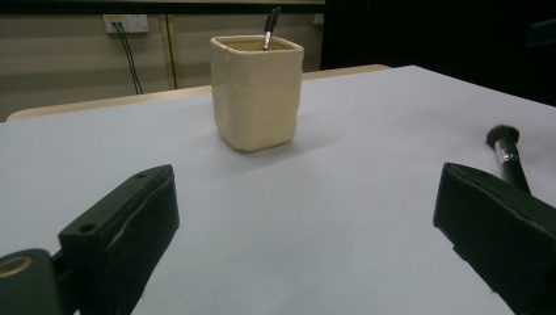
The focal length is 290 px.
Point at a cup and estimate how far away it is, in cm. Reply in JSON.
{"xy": [258, 92], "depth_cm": 27.7}
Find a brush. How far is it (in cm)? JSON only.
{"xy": [506, 154], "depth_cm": 32.0}
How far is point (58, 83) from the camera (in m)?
1.180
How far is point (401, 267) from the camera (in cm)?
20.1
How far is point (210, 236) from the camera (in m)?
0.214
